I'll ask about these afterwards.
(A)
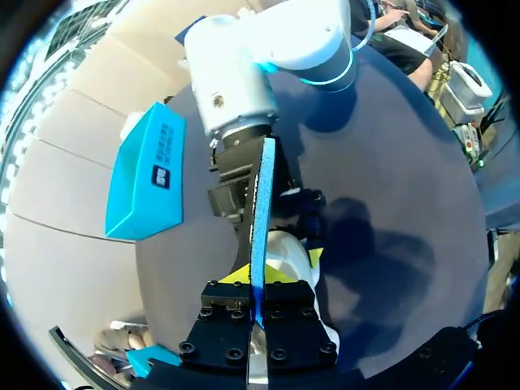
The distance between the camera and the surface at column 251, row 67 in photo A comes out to 15 centimetres.
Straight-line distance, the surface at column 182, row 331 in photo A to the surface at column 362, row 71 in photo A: 79 centimetres.
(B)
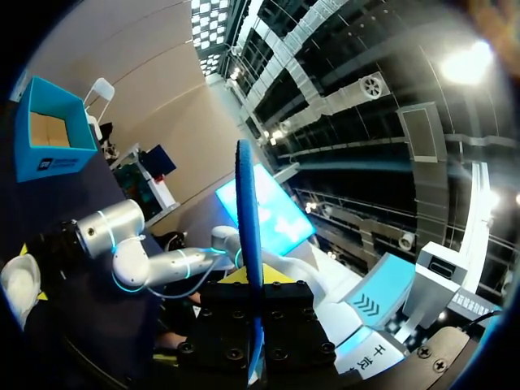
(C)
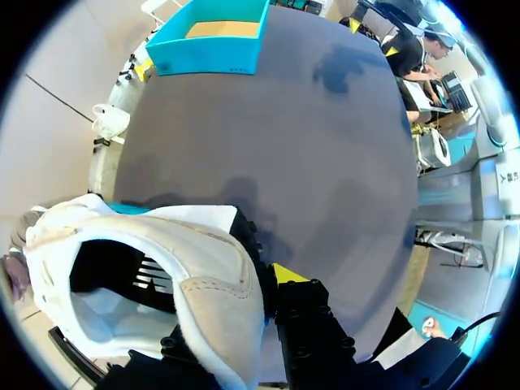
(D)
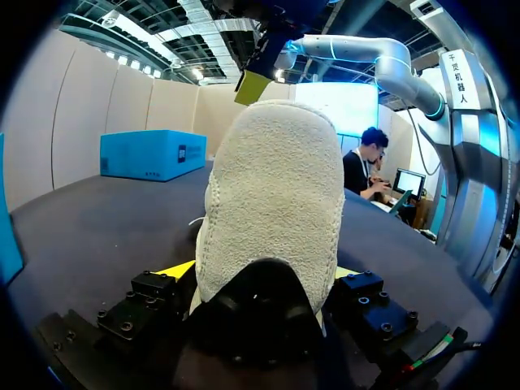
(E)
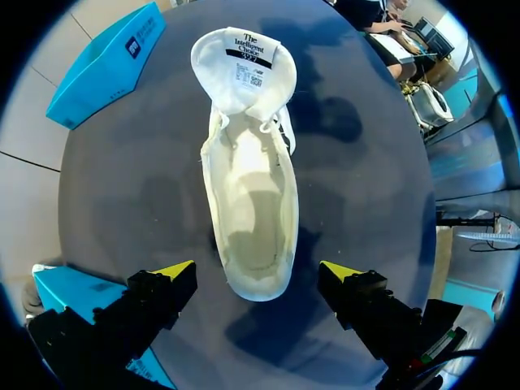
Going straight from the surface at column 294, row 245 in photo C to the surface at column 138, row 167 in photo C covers 43 centimetres.
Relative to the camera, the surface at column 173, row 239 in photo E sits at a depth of 22 centimetres.
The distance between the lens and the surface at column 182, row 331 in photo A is 33 centimetres.
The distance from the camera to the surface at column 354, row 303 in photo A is 19 centimetres.
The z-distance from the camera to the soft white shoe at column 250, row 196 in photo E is 21 centimetres.
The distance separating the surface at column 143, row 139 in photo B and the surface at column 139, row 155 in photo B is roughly 86 centimetres.
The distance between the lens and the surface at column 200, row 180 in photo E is 23 centimetres.
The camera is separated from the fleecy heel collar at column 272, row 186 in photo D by 7 centimetres.
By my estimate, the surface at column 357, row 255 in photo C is 40 centimetres from the camera.
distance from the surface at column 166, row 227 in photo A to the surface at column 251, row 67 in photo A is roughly 42 centimetres
